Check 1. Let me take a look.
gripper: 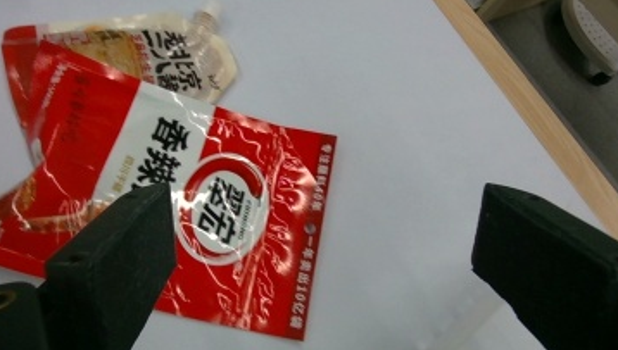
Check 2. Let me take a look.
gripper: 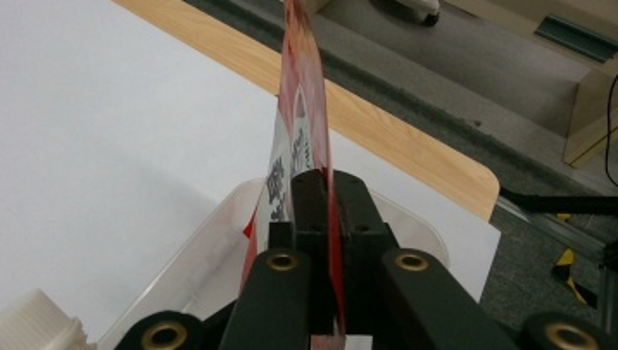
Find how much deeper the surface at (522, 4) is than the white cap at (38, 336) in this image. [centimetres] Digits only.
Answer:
104.7
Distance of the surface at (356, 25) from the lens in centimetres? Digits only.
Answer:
165.4
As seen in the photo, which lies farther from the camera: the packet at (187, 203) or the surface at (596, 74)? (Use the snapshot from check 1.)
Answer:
surface at (596, 74)
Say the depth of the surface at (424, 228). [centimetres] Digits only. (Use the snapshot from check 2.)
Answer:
24.1
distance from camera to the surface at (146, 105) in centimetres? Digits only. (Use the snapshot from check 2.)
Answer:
36.4
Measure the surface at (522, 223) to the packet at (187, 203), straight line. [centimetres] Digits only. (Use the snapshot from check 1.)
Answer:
22.2
